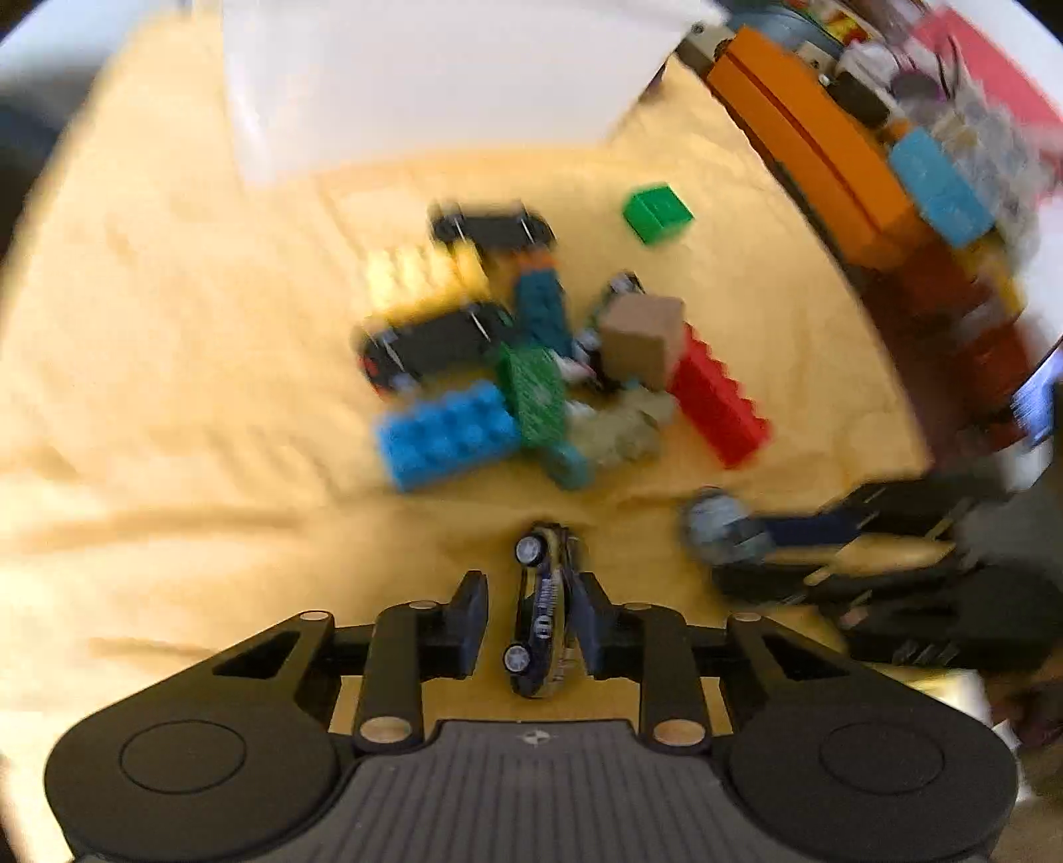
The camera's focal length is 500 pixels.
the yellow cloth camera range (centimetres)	13.0
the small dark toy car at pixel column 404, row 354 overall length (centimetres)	5.6
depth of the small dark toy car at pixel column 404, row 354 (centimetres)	16.1
